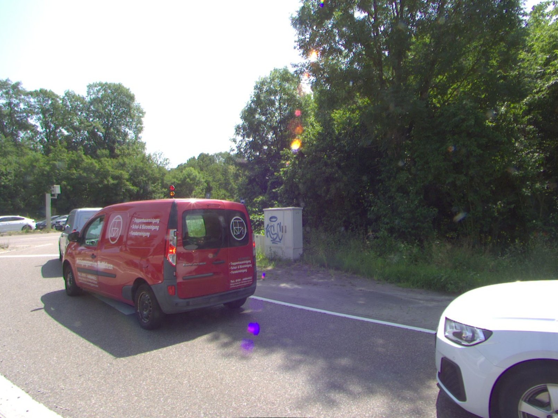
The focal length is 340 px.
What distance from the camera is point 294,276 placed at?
8.80 meters

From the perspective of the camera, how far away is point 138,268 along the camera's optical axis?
4.73m

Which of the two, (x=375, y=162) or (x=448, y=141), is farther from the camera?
(x=375, y=162)

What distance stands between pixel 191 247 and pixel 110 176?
50602mm

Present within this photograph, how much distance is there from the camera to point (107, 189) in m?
49.4

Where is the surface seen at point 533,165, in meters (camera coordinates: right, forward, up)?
(7.81, 10.67, 1.27)

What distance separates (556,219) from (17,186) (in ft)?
189

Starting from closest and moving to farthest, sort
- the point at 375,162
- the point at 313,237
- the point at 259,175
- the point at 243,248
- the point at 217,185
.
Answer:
the point at 243,248 → the point at 313,237 → the point at 375,162 → the point at 259,175 → the point at 217,185

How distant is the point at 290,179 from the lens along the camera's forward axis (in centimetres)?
1393

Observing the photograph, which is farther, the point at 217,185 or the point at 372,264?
the point at 217,185

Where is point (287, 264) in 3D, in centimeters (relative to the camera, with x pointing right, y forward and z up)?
(26, 1018, -160)

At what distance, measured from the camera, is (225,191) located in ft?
252

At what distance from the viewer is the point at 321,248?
36.9ft

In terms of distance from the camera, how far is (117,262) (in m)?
5.20

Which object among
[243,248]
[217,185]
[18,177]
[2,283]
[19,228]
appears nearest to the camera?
[243,248]

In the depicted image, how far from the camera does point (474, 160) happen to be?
10898mm

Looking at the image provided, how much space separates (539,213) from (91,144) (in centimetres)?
6371

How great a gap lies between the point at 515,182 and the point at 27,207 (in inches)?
2127

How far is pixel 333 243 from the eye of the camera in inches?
447

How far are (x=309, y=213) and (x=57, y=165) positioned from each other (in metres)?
45.3

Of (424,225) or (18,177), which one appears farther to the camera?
(18,177)

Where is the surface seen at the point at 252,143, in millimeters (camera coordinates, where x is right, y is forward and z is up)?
(-1436, 18719, 3420)

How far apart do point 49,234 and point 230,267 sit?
78.2 ft
